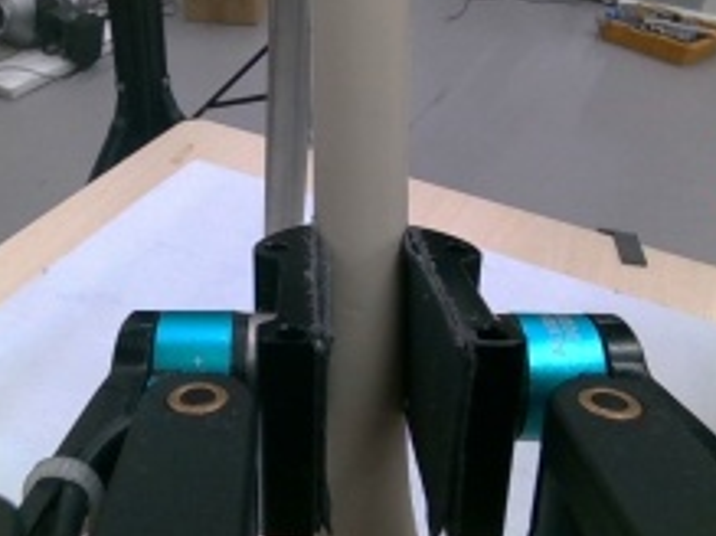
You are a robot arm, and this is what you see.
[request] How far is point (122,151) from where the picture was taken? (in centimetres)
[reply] about 144.9 cm
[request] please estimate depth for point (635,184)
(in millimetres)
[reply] about 2018 mm
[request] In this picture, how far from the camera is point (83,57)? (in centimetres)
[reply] about 224.3 cm
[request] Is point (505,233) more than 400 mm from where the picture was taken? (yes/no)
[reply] yes
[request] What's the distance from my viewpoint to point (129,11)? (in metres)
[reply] about 1.284 m
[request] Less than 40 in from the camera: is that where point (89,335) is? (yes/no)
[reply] yes
